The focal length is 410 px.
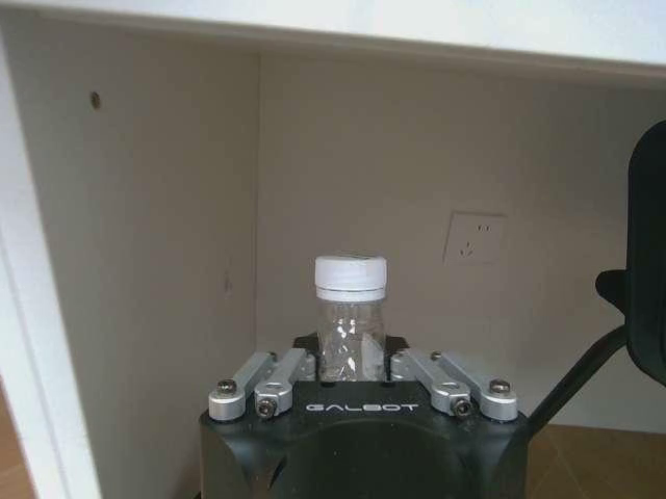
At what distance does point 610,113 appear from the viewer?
1.679ft

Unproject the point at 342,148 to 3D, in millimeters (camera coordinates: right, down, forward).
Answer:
(20, -133, 514)

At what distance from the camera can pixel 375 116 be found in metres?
0.50

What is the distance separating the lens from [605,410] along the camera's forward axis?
650 mm

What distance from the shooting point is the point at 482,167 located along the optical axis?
52.4 cm

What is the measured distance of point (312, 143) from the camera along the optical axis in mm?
513

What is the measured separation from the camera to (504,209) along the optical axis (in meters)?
0.54

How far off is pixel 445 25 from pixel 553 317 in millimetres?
585

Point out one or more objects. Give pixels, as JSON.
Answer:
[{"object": "white cap", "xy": [351, 274]}]

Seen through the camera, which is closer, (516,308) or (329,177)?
(329,177)

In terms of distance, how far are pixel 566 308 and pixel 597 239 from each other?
107 mm

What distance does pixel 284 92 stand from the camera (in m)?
0.49

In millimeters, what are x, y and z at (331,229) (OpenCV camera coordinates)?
(6, -33, 548)

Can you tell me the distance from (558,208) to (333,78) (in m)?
0.34

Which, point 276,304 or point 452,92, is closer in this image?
point 452,92

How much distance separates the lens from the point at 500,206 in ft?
1.76

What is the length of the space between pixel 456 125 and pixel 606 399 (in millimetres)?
506
